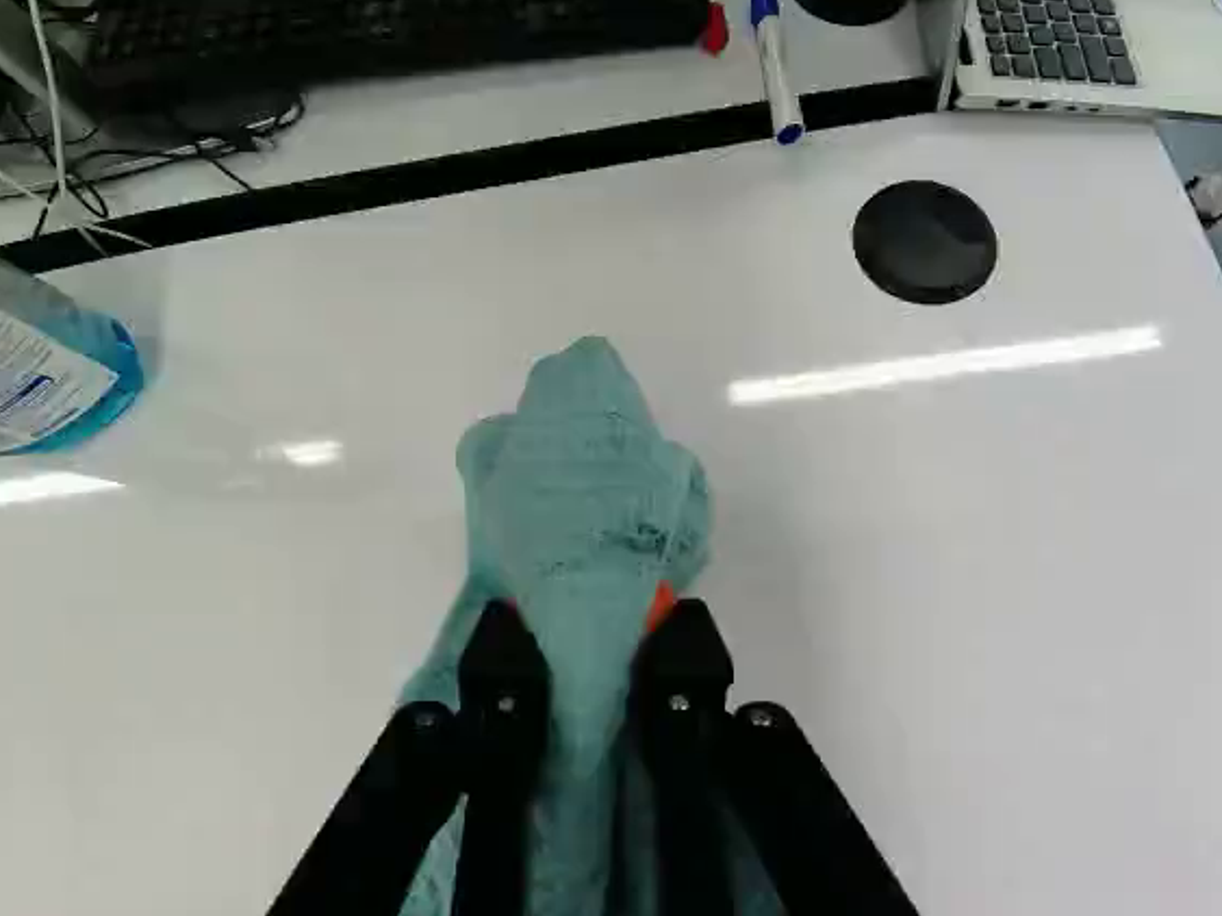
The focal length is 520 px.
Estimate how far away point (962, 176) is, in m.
0.342
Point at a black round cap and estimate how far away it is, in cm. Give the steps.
Location: (925, 242)
Opposite edges: (854, 243), (997, 243)
Size in pixels = 997 - 854 = 143 px
Actual size: about 9.2 cm
Distance from the camera = focal length * actual size / size in pixels = 520 * 9.2 / 143 = 33.5 cm
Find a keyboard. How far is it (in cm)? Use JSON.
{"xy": [393, 14], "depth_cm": 34.6}
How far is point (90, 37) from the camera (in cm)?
34.9
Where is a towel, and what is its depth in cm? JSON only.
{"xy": [582, 489], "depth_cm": 14.2}
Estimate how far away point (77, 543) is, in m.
0.322
